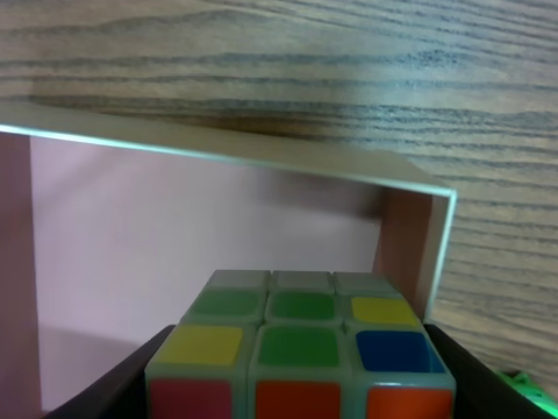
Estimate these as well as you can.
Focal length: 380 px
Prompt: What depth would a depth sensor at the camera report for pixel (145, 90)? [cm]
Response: around 18.8 cm

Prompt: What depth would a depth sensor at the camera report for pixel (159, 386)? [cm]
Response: around 6.6 cm

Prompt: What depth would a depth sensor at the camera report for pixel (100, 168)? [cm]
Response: around 19.9 cm

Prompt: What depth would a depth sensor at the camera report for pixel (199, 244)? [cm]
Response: around 20.1 cm

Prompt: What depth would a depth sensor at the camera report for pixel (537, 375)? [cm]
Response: around 19.4 cm

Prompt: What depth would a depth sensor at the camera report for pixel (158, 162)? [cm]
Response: around 19.4 cm

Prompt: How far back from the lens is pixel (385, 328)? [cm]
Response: around 7.8 cm

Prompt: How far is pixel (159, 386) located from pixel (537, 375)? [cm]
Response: around 21.3 cm

